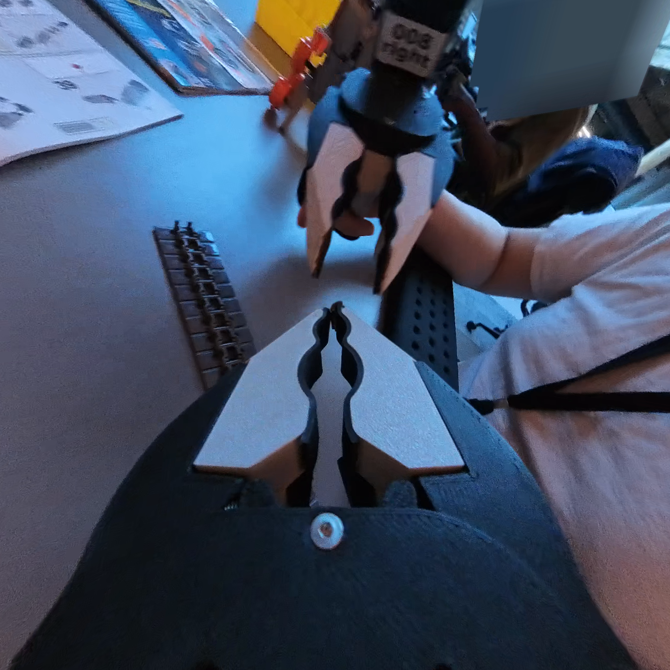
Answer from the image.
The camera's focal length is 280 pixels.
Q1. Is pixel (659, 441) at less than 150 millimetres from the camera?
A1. no

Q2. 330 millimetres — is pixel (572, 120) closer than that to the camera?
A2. no

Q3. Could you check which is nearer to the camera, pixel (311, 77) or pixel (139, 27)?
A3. pixel (139, 27)

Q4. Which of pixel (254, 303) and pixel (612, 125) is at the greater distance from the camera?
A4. pixel (612, 125)

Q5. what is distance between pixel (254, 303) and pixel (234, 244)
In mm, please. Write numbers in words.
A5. fifty-five millimetres

